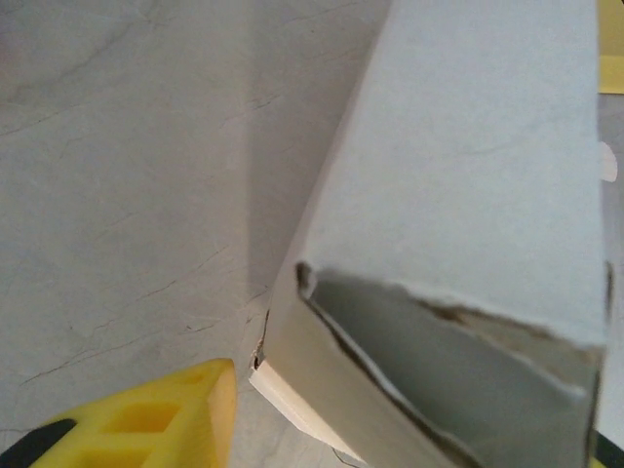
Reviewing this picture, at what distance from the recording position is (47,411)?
135mm

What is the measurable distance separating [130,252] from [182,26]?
12.4 centimetres

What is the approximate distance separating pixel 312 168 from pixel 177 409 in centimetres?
14.7

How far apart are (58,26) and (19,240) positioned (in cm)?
10.5

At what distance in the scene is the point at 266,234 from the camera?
0.589ft

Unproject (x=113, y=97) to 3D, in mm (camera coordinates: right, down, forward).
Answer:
(-90, -64, 177)

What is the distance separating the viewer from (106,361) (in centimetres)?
14.5

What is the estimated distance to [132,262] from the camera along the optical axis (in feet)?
0.518

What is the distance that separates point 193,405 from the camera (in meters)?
0.068

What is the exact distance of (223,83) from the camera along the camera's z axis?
0.647 feet

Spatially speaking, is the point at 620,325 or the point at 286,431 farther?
the point at 620,325

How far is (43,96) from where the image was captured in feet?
0.548

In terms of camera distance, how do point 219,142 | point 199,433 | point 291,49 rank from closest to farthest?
1. point 199,433
2. point 219,142
3. point 291,49

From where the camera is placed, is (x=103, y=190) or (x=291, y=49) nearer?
(x=103, y=190)

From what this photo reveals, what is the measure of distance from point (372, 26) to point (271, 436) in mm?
239

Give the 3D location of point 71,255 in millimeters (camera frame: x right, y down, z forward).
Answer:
(-94, 8, 152)

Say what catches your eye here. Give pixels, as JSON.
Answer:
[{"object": "box", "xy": [468, 195]}]

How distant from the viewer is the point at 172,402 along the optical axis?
70 millimetres
